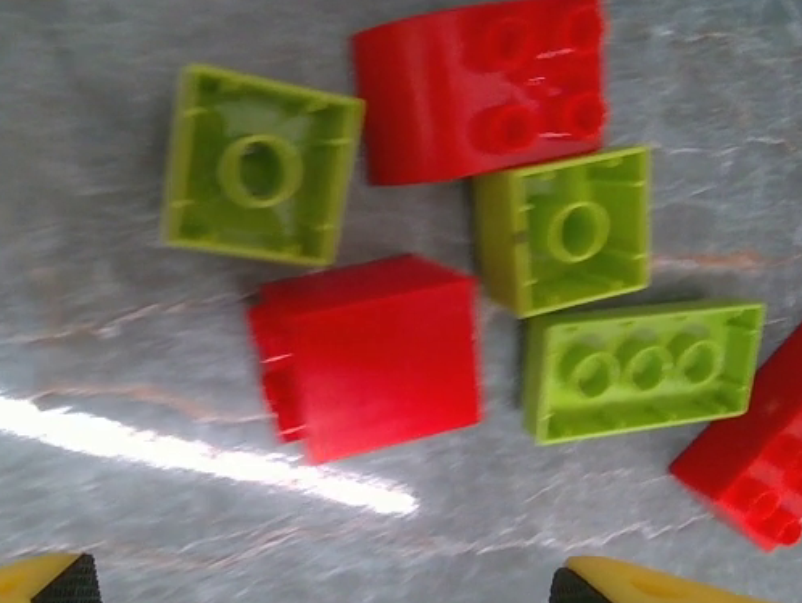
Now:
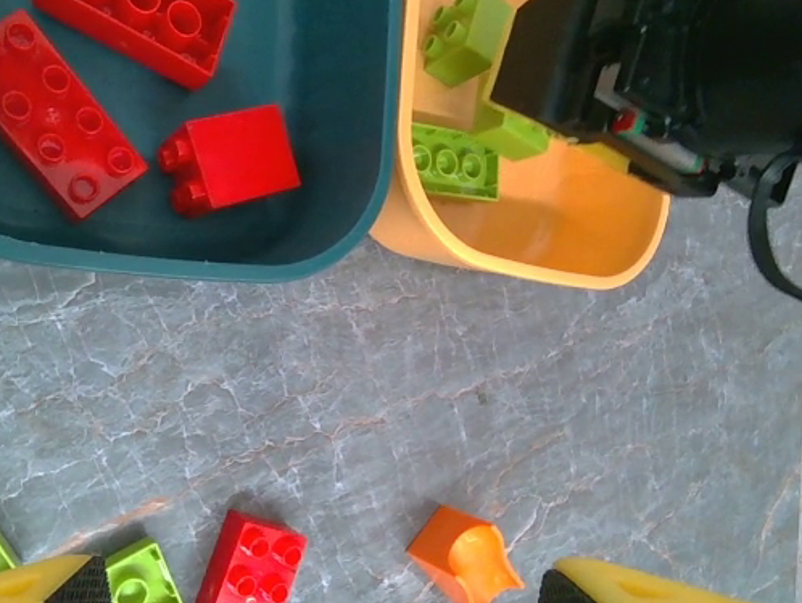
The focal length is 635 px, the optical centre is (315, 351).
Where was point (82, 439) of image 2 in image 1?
[721, 120]
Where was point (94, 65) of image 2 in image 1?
out of view
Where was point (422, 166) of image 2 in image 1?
out of view
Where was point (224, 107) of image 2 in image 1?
out of view
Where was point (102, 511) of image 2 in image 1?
[689, 238]
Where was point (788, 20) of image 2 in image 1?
moved
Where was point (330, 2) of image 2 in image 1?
out of view
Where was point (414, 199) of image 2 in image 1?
out of view
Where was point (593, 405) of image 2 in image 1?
out of view
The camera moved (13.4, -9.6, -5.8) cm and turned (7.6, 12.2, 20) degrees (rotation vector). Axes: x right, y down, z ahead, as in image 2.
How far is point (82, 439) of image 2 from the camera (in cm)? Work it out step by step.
Match in image 1: (721, 120)
Lens distortion: small
Corrected for the turn = (721, 120) rotated by (-7.6, -12.2, -20) degrees = (467, 140)
Shift in x = 467 - 82 = 385 px
Pixels from centre = 467 - 315 = 152 px
Depth = (focal length * move right - pixels from centre * move ahead) / shift = (635 * 13.4 - 152 * (-5.8)) / 385 = (8509 - (-881.6)) / 385 = 9390.6 / 385 = 24.4 cm
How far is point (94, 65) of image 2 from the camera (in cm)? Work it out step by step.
Match in image 1: out of view, so can't triangulate
Estimated depth ≈ 23.6 cm
